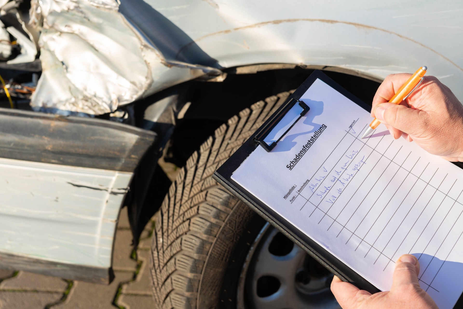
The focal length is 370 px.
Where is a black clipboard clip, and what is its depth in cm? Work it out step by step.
Position in the image: (280, 124)
Endpoints: (256, 145), (303, 102)
Apparent span = √((303 − 256)² + (145 − 102)²) = 64 px
True span ≈ 9.5 cm
Distance = focal length × true span ÷ apparent span = 370 × 9.5 ÷ 64 = 54.9 cm
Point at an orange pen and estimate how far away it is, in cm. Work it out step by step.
Position in the image: (401, 95)
Endpoints: (362, 138), (426, 66)
Apparent span = √((426 − 362)² + (138 − 66)²) = 96 px
True span ≈ 14.2 cm
Distance = focal length × true span ÷ apparent span = 370 × 14.2 ÷ 96 = 54.7 cm
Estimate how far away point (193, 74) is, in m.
0.697
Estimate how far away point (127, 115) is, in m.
0.746
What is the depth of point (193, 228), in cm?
73.2
